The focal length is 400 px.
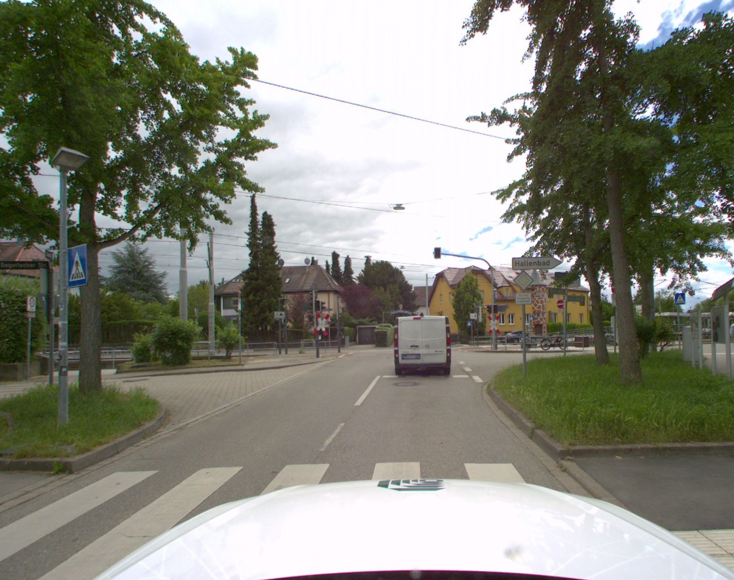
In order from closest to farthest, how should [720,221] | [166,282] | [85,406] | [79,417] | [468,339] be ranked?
[79,417]
[85,406]
[720,221]
[468,339]
[166,282]

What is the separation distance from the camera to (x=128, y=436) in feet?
19.6

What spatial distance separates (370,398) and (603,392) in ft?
15.4

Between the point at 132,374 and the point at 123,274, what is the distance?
46.9 metres

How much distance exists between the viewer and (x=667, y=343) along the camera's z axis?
52.7ft

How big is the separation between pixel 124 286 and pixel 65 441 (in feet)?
210

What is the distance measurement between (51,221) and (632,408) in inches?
417

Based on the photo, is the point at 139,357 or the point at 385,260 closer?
the point at 139,357

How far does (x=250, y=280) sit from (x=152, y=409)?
36810mm

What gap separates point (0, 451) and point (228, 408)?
12.1 feet

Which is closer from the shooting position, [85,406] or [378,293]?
[85,406]

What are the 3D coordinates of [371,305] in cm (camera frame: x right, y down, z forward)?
(95, 222, 5640)

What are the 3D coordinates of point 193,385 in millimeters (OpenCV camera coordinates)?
(-5278, 2953, 12726)

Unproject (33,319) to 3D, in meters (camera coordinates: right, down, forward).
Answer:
(-12.84, 1.21, 16.95)

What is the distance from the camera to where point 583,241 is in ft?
41.4

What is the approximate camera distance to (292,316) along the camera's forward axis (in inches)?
1910

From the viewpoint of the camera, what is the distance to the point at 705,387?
6.35 m

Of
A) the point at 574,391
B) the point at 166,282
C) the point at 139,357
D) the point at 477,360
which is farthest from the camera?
the point at 166,282

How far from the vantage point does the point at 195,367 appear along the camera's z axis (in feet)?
61.0

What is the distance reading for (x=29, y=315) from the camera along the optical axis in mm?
16674

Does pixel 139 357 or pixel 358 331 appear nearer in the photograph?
pixel 139 357

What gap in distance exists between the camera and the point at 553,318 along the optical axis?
198ft

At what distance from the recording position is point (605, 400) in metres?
5.21
